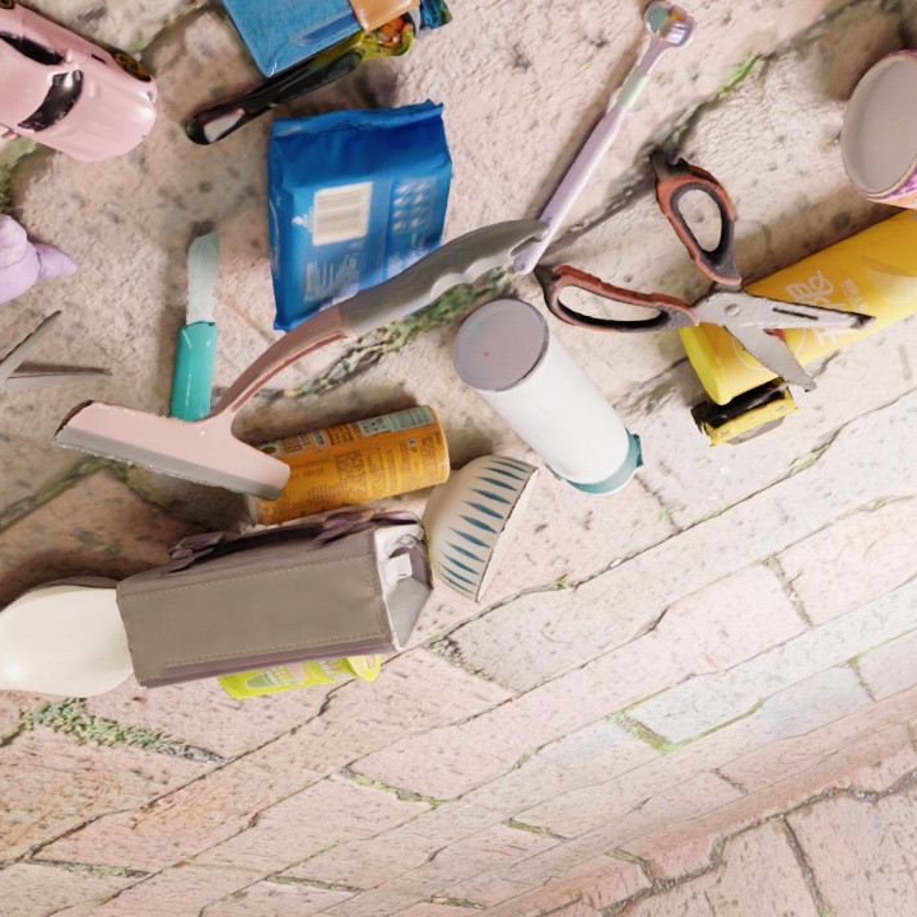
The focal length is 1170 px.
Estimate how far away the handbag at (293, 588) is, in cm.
85.1
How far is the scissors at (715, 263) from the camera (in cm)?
75.6
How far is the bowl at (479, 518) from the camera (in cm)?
91.5
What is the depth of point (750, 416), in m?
0.88
